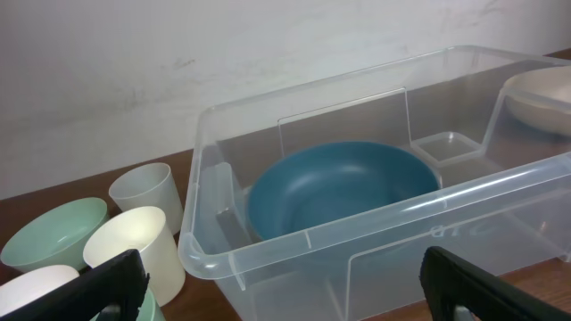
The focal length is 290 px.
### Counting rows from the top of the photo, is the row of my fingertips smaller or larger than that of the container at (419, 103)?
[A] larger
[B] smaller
A

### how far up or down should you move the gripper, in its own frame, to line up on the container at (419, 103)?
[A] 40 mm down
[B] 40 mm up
A

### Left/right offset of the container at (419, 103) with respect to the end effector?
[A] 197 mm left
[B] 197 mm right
B

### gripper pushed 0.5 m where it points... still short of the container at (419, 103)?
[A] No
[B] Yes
A

